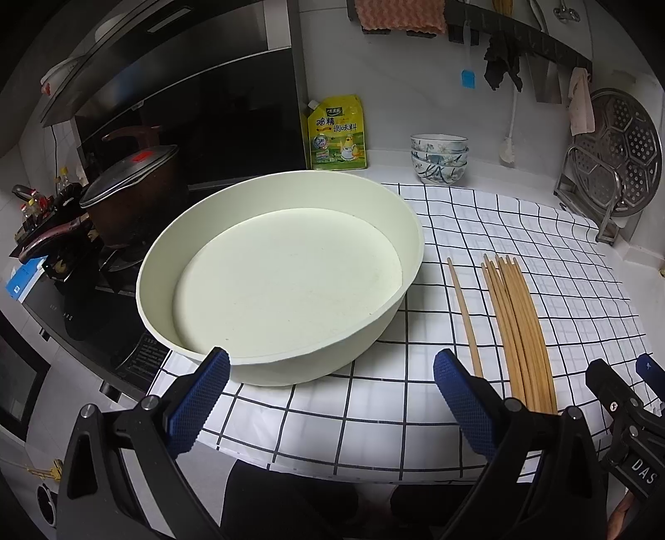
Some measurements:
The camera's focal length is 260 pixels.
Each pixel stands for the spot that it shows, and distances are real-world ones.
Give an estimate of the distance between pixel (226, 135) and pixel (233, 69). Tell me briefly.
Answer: 16.1cm or so.
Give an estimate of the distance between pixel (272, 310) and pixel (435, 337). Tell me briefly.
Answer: 15.8cm or so.
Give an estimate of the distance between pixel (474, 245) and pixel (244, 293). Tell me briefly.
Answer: 31.1cm or so.
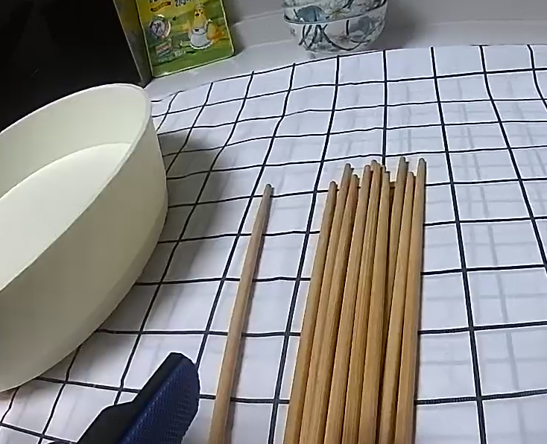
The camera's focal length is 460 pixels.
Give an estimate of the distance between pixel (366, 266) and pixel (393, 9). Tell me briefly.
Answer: 42.9cm or so.
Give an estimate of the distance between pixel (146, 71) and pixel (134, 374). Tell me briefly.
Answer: 48.9cm or so.
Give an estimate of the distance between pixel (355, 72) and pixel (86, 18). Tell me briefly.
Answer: 39.3cm or so.
